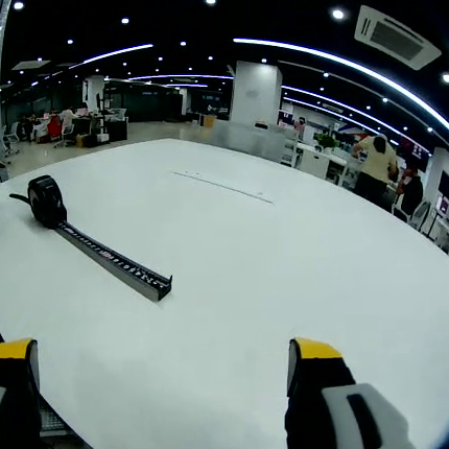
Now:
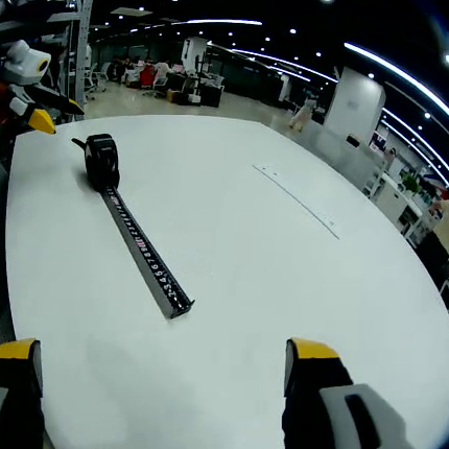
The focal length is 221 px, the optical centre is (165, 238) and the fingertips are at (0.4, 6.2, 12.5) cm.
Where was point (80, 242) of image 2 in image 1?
[51, 271]
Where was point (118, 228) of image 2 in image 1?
[80, 250]
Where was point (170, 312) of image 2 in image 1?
[156, 295]
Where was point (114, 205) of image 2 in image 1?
[70, 234]
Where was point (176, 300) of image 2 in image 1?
[156, 283]
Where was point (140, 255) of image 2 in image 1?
[109, 263]
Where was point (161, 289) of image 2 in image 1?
[139, 281]
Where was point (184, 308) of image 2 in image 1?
[166, 287]
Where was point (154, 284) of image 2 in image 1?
[130, 280]
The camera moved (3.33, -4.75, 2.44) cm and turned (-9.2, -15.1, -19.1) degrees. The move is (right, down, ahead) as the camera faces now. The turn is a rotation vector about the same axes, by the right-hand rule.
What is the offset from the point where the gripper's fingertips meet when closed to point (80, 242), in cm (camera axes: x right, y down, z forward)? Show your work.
Same point in image 1: (51, 271)
Lens distortion: too large to triangulate
Depth by eye ≈ 27.8 cm
Right of the camera ≈ -11.2 cm
Down from the camera ≈ 0.5 cm
Offset = (right, down, depth) - fingertips = (-11.2, 0.5, 27.8) - (0.4, 6.2, 12.5) = (-11.6, -5.7, 15.3) cm
If I closed now, would that point be between the fingertips? no
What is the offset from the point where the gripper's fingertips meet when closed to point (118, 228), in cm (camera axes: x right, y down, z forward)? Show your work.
Same point in image 1: (80, 250)
Lens distortion: small
Without the rotation = (80, 250) rotated by (9.2, 15.1, 19.1) degrees = (147, 197)
Parallax in y = 197 - 228 = -31 px
Pixels from centre = 197 - 238 = -41 px
Depth = (focal length * move down - pixels from centre * move ahead) / parallax = (221 * (-4.75) - (-41) * 2.44) / (-31) = (-1049.75 - (-100.04)) / (-31) = -949.71 / (-31) = 30.6 cm
Right of the camera = (x - centre x) * depth / focal length = (118 - 165) * 30.6 / 221 = -6.5 cm
Down from the camera = (y - centre y) * depth / focal length = (228 - 238) * 30.6 / 221 = -1.4 cm
Offset = (right, down, depth) - fingertips = (-6.5, -1.4, 30.6) - (0.4, 6.2, 12.5) = (-6.9, -7.6, 18.1) cm
If I closed now, would that point be between the fingertips? no
